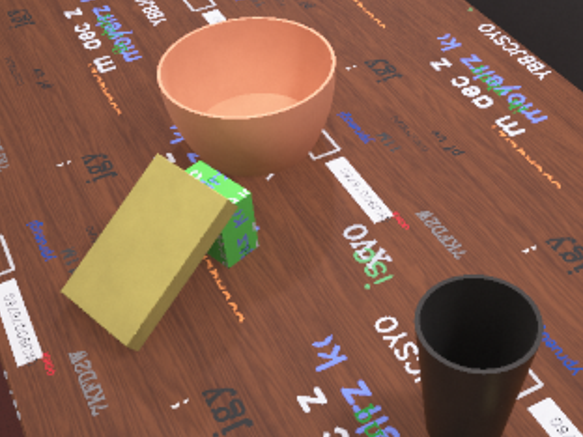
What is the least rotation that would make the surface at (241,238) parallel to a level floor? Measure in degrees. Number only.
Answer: 90
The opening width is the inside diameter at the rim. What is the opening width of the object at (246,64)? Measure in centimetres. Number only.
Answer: 14.7
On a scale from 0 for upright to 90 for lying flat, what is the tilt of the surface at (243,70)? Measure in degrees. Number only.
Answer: 18
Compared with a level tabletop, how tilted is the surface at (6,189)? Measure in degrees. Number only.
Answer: 0
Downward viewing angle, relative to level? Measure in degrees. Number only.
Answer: 43
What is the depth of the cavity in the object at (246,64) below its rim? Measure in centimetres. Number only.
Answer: 7.0
